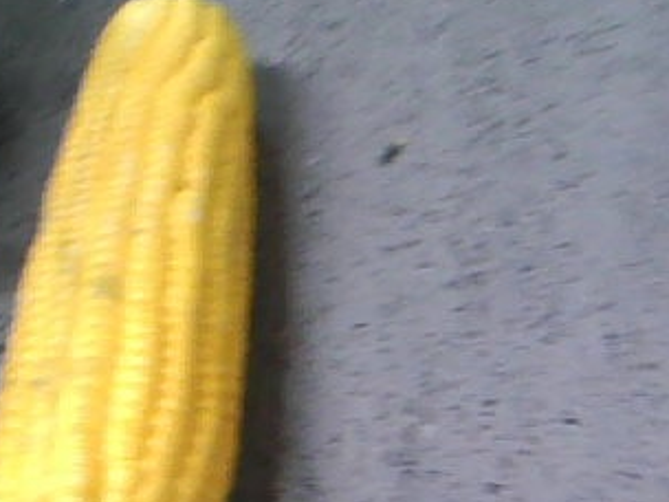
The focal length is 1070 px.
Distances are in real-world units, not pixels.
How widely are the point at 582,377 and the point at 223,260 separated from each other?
92 mm

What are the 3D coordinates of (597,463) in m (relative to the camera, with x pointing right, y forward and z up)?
(0.063, 0.250, -0.051)

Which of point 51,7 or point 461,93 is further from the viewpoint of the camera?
point 51,7

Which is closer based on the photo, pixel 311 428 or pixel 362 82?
pixel 311 428

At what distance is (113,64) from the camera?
279 mm

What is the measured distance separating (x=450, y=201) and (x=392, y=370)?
0.06 metres

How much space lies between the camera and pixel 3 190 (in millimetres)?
316

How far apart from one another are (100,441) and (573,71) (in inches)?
7.02

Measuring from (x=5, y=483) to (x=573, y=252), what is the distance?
0.491 ft

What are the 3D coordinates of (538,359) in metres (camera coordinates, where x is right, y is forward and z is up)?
(0.051, 0.267, -0.027)

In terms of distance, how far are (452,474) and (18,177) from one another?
0.495ft

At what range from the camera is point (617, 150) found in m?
0.30

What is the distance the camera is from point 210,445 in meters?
0.23

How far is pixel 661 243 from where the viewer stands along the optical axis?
282mm

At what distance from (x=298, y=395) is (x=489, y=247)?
0.215 feet

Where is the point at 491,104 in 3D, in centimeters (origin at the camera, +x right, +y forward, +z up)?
(4.6, 31.5, 4.3)

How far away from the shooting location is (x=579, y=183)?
0.972 ft

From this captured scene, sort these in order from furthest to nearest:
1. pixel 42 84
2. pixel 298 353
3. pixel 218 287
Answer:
pixel 42 84
pixel 298 353
pixel 218 287

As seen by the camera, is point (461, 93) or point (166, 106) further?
point (461, 93)

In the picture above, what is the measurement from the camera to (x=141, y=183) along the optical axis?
0.26m

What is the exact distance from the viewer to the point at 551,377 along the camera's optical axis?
264 millimetres

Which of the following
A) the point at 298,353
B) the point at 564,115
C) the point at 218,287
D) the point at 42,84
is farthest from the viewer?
the point at 42,84

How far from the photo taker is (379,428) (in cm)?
26.3
